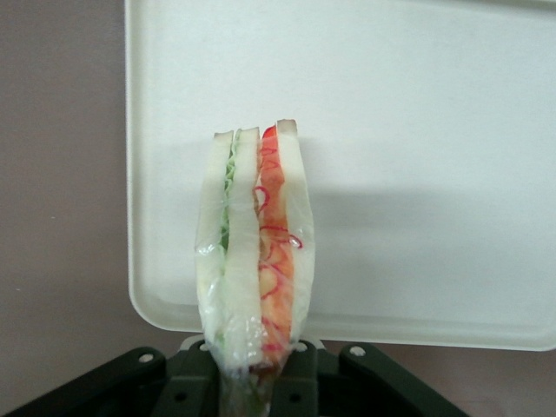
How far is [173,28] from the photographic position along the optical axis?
0.223 meters

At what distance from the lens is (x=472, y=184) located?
259 millimetres

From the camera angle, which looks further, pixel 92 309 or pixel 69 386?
pixel 92 309

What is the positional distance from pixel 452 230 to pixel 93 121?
283 millimetres

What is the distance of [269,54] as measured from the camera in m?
0.230

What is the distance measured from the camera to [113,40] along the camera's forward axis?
225 mm

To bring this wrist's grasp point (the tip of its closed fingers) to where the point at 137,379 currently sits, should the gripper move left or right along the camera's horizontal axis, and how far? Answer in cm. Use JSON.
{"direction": "left", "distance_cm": 3.4}

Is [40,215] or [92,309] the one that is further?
[92,309]

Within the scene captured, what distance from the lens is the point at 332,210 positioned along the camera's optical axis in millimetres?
259

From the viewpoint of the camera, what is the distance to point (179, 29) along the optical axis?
223 millimetres

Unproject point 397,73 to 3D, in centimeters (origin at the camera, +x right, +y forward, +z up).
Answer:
(8.3, 23.7, 9.9)

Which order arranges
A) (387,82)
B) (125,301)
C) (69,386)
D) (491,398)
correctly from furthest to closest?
1. (491,398)
2. (125,301)
3. (387,82)
4. (69,386)

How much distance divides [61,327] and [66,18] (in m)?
0.232

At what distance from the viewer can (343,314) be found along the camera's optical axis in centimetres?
28.2

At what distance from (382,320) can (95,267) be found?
23.9 centimetres

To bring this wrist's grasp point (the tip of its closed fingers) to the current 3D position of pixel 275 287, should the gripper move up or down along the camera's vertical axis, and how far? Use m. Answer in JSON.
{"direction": "up", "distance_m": 0.025}

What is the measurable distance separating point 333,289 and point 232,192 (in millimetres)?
164

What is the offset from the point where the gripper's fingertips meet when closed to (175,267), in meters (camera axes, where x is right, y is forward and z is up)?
(-0.070, 0.102, 0.010)

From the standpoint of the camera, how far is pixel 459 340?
0.971 ft

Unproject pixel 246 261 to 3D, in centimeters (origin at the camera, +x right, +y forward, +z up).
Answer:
(-1.3, 12.5, -1.8)

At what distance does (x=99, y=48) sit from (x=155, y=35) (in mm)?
39

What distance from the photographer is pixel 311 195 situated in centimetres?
25.6

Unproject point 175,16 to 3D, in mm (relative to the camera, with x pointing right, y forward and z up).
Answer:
(-69, 221, 130)

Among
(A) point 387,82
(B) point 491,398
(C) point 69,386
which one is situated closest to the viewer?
(C) point 69,386

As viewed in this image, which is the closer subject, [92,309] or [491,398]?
[92,309]

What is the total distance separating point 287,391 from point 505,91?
26.0cm

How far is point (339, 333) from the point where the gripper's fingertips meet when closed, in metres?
0.145
